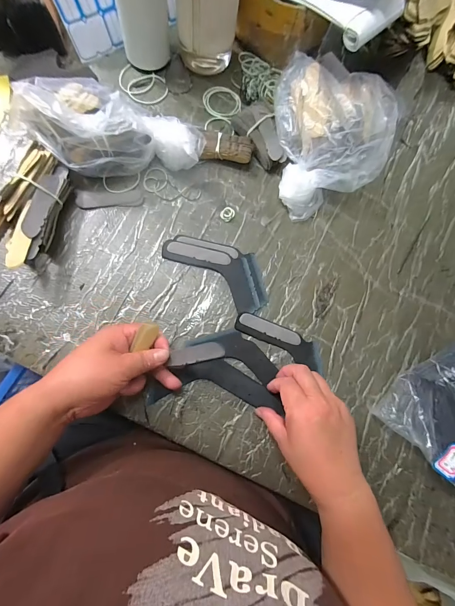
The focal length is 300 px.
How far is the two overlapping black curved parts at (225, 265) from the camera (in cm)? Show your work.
Edges: (176, 235), (267, 302)
Actual size ≈ 14.9 cm
Size in pixels = √((267 − 176)² + (302 − 235)²) = 113 px
Distance from the camera = focal length × actual size / size in pixels = 300 × 14.9 / 113 = 39.6 cm
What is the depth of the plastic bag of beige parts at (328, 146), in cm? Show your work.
Edges: (302, 52), (302, 220)
Actual size ≈ 23.0 cm
Size in pixels = 220 − 52 = 168 px
Distance from the camera = focal length × actual size / size in pixels = 300 × 23.0 / 168 = 41.1 cm
